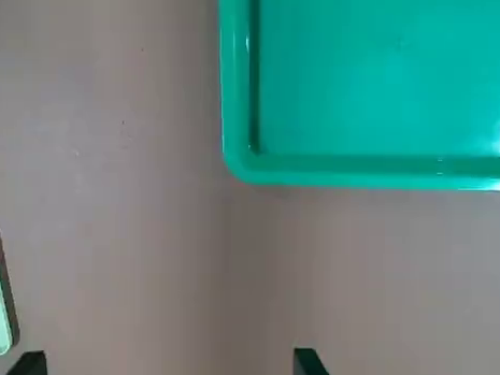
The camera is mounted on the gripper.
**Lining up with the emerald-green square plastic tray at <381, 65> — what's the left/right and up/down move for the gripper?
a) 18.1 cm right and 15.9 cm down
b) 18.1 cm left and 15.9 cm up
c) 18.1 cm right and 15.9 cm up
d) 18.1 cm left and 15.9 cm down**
c) 18.1 cm right and 15.9 cm up

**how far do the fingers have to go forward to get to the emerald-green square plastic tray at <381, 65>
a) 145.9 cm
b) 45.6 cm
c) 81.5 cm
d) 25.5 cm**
d) 25.5 cm

